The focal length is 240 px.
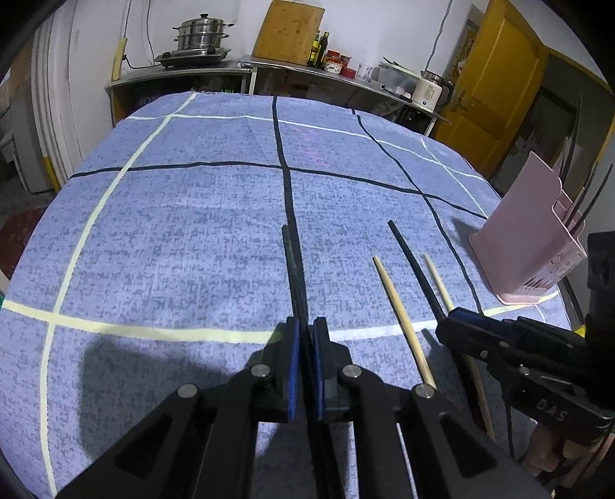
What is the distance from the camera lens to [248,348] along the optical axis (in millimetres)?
113

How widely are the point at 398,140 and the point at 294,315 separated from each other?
1.345 ft

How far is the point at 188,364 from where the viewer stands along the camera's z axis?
9.9 cm

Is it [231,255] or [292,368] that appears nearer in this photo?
[292,368]

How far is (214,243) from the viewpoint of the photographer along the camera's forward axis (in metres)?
0.145

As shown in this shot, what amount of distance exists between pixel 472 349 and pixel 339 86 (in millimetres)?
1539

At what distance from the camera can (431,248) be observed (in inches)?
7.79

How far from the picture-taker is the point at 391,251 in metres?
0.180

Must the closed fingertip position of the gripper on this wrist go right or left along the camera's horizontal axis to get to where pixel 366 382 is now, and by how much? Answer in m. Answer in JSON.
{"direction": "right", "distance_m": 0.022}

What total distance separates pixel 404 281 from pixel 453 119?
1.561 metres

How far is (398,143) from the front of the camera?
1.209 feet

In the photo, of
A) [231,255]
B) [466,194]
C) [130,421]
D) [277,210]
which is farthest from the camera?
[466,194]

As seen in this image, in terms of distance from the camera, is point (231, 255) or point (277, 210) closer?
point (231, 255)

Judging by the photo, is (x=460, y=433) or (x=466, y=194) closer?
(x=460, y=433)

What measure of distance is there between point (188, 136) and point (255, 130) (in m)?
0.086

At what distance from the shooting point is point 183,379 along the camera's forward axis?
93 millimetres

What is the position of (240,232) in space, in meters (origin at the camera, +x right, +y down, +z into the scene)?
(-0.043, -0.022, 0.156)

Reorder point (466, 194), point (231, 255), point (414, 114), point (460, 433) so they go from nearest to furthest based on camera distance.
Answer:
point (460, 433) → point (231, 255) → point (466, 194) → point (414, 114)

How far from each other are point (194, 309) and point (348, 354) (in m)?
0.082

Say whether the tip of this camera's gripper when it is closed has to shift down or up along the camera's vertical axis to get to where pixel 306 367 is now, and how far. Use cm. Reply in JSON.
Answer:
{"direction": "down", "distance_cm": 1.8}

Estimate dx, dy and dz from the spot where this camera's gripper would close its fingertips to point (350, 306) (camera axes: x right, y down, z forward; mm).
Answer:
(29, -9, 12)

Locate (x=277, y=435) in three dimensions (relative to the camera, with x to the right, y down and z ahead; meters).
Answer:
(-0.013, 0.081, 0.089)

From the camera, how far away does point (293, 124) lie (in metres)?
0.302

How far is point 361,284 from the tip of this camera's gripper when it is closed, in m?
0.050

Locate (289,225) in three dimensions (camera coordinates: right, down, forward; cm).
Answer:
(-1.1, -2.8, 17.1)

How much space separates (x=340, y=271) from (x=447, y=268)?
0.111 meters

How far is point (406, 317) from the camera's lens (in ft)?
0.466
